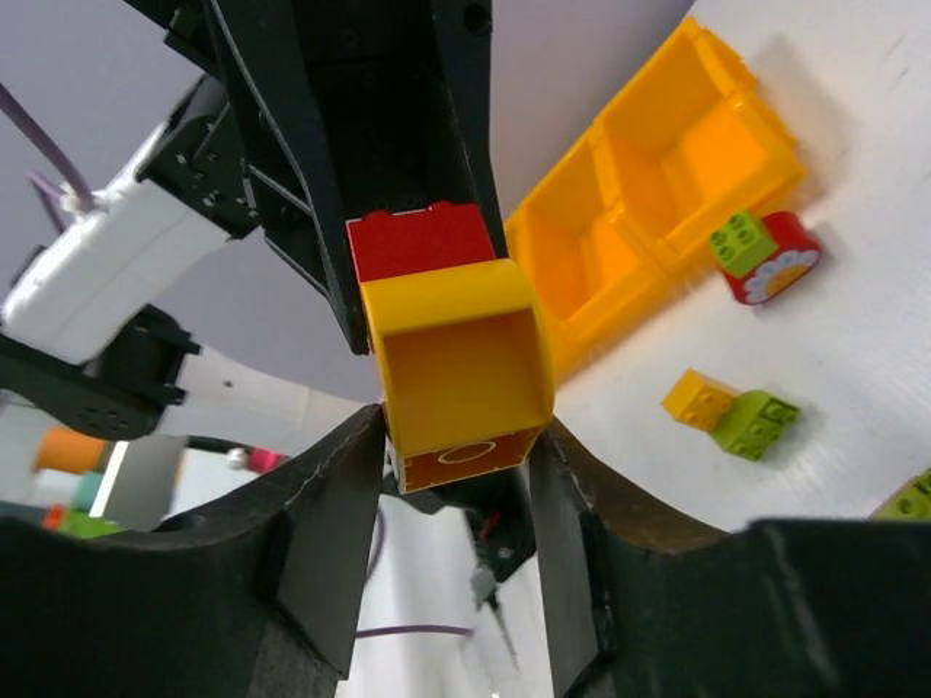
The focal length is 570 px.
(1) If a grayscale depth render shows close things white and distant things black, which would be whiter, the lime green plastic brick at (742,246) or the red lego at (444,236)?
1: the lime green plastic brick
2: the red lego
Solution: 2
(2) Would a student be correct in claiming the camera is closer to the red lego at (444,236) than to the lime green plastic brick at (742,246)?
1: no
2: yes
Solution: 2
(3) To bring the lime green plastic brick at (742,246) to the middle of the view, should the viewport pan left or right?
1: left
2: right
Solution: 2
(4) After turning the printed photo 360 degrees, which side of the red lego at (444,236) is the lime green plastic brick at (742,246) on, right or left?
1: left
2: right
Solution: 2
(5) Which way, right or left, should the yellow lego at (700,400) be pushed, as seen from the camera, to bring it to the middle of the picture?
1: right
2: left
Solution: 2
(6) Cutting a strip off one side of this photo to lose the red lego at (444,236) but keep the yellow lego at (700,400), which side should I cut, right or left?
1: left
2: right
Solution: 1
